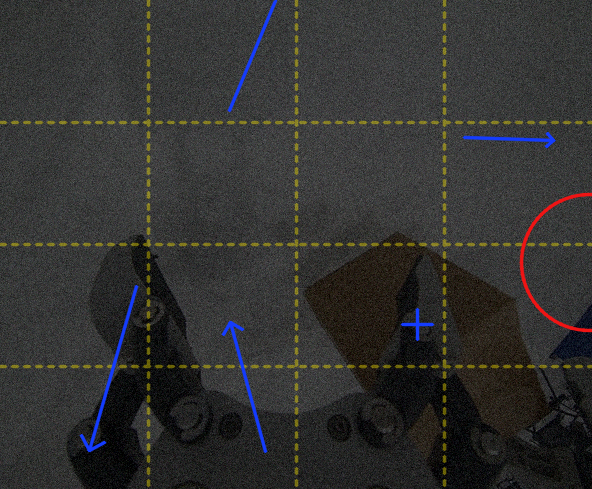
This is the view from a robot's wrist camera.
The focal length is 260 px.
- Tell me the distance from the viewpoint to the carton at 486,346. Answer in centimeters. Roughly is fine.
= 12
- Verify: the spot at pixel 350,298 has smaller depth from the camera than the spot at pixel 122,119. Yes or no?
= No.
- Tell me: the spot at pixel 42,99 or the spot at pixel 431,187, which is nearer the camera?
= spot at pixel 42,99
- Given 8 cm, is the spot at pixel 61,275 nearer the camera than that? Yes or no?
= No.
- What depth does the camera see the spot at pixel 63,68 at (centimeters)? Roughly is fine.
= 9
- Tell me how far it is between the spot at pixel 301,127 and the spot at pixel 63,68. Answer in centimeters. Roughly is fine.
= 10
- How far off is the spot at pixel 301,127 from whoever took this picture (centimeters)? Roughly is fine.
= 13
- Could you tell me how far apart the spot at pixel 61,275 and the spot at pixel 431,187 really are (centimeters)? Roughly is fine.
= 22
